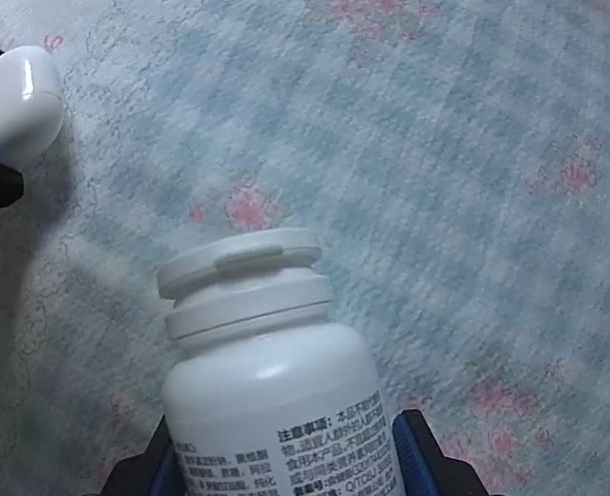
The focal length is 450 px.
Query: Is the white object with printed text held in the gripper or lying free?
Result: It is held in the gripper.
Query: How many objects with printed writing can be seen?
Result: Just one
Query: I'd like the distance from the camera to the white pill bottle seen at 283,459. Measure in cm. No need to be exact. Answer in a sentence.
Result: That's 8 centimeters.
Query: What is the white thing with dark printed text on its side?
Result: A plastic bottle with a cap
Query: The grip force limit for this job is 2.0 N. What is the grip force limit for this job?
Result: The grip force limit is 2.0 N.
Query: Is pixel 358,196 out past 5.4 centimeters from the camera? (yes/no)
Result: Yes
Query: Taking depth into account, what's the distance between the white pill bottle seen at 283,459 and pixel 235,424, in cm? No need to be exact. Tell me briefly.
Result: Roughly 1 centimeter in a straight line.
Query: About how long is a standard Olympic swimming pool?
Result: 50 metres
